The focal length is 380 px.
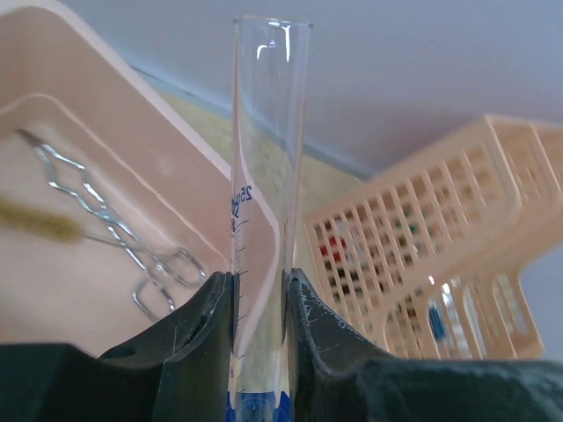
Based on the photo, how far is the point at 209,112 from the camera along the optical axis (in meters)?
0.504

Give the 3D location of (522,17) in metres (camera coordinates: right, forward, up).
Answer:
(0.224, 0.349, 0.180)

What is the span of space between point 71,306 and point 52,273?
1.38 inches

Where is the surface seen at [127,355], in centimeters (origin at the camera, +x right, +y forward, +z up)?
(-2.8, 6.7, -2.6)

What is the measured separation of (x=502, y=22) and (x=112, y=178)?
415 mm

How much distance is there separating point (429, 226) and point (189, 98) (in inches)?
13.24

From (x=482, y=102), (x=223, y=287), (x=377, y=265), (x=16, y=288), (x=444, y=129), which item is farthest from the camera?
(x=444, y=129)

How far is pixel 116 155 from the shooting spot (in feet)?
1.240

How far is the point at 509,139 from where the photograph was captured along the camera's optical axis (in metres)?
0.364

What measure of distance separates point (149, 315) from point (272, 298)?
0.287 metres

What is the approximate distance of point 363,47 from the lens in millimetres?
403

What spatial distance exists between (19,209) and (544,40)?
0.527 m

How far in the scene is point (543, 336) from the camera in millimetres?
685

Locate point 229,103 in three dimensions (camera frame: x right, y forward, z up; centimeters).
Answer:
(-7.1, 51.4, 14.6)

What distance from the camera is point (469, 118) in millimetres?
479

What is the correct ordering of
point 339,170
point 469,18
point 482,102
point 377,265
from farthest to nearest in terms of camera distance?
point 339,170 > point 482,102 > point 377,265 > point 469,18

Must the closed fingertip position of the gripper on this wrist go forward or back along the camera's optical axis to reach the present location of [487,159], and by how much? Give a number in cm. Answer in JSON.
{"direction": "forward", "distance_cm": 16.1}

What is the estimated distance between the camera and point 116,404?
4.7 cm

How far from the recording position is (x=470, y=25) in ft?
1.192

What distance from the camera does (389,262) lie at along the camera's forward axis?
0.407 meters

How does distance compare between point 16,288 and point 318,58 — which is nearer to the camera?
point 16,288

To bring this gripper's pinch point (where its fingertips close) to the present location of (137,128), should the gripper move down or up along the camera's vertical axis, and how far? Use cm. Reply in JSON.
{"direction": "up", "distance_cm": 9.8}

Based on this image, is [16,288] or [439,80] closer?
[16,288]

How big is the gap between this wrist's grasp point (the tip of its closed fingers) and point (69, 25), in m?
0.269

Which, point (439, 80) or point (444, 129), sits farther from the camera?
point (444, 129)

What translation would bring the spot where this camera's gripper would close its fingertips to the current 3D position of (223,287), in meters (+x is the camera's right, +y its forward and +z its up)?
(-0.010, -0.029, 0.003)

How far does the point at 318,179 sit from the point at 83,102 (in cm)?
32.7
